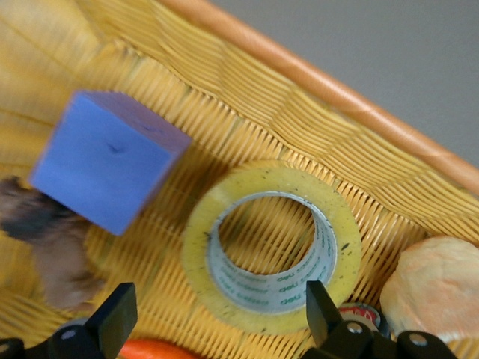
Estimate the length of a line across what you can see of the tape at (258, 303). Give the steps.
True size ≈ 11.0 cm
Edge pixels: (207, 306), (336, 193)
Size in pixels = sqrt((336 - 207)^2 + (306 - 193)^2) = 171 px
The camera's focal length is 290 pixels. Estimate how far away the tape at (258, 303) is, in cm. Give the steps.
Distance from the camera = focal length * true size / size in pixels = 290 * 11.0 / 171 = 18.7 cm
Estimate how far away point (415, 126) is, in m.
0.22
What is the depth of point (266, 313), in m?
0.19
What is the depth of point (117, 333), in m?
0.13
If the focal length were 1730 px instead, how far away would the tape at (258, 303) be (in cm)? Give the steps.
Distance from the camera = focal length * true size / size in pixels = 1730 * 11.0 / 171 = 111.3 cm
